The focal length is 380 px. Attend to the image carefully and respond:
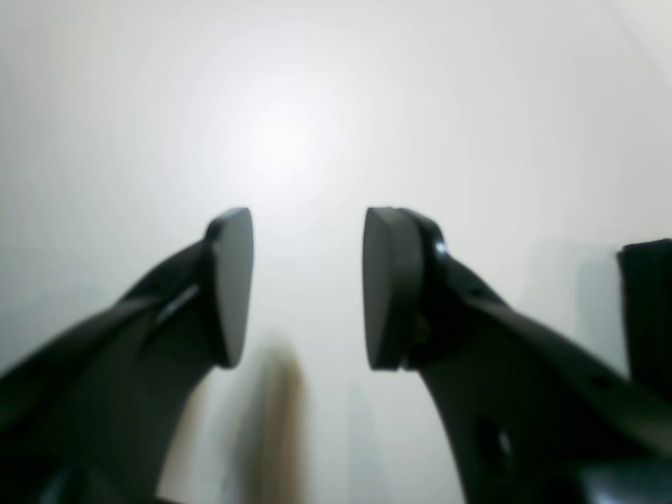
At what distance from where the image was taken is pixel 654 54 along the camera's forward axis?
311 mm

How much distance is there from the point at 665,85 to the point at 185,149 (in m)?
0.358

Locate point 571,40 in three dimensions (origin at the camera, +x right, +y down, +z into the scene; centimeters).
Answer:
(17.0, -15.3, 28.5)

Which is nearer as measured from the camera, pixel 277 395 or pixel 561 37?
pixel 277 395

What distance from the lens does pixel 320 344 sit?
186 millimetres

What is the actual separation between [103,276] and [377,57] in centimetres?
19.6

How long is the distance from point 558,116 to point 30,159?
1.014ft

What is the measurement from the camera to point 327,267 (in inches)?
7.71

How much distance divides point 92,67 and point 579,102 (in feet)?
0.997

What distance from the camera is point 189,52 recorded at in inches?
7.91

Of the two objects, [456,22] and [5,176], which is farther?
[456,22]

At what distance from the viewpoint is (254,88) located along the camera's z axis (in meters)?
0.207

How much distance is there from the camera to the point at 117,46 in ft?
0.621

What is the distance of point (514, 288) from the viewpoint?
23.0cm

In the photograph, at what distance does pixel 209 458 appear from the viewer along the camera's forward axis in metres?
0.160

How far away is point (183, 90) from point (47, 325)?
0.426 ft

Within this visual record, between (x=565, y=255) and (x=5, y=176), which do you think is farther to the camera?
(x=565, y=255)

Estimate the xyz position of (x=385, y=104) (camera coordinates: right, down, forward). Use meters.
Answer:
(0.029, -0.087, 0.228)

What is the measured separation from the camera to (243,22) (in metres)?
0.215

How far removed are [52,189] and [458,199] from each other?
0.211m

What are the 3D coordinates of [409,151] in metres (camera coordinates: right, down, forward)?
(0.042, -0.059, 0.226)
